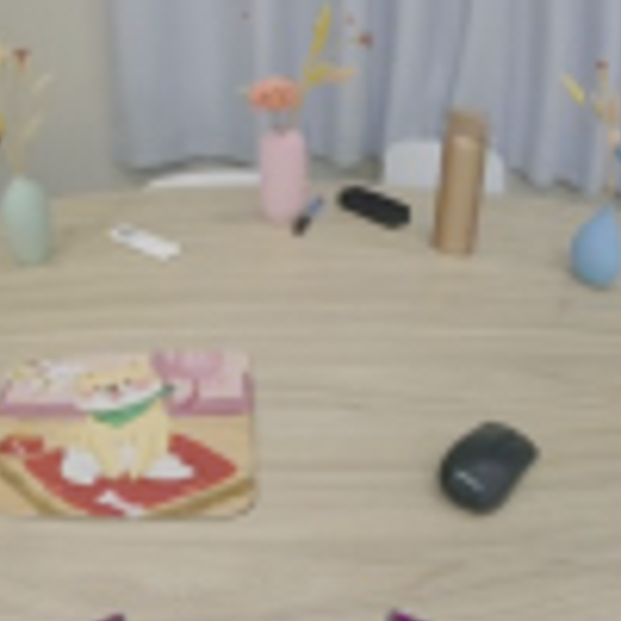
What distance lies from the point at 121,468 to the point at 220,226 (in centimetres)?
50.3

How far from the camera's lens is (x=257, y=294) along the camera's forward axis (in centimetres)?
65.7

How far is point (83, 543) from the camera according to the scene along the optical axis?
34.2 centimetres

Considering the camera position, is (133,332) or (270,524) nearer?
(270,524)

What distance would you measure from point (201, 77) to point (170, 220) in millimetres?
590

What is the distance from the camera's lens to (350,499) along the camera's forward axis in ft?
1.300

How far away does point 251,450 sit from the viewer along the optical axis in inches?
17.01

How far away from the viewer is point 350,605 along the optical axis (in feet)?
1.042

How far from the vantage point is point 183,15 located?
116.3 centimetres

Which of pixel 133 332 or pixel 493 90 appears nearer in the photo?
pixel 133 332

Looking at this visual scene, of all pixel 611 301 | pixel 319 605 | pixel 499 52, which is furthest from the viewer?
pixel 499 52

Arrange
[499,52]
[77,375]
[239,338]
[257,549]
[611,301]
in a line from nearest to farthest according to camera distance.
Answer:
[257,549]
[77,375]
[239,338]
[611,301]
[499,52]

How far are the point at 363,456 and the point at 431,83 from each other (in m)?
1.197

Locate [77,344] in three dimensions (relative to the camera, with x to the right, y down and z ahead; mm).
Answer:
(-253, 30, 557)

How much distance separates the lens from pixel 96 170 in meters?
1.373

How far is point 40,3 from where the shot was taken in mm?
1100

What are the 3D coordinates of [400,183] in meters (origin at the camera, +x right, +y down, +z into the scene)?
(0.230, -0.331, 1.354)

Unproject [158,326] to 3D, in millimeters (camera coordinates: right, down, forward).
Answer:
(-168, 14, 590)

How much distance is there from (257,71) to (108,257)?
0.683 metres

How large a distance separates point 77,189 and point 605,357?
4.365 feet

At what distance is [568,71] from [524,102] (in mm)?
171

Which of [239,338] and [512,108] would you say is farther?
[512,108]

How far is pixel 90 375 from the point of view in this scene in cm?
50.8
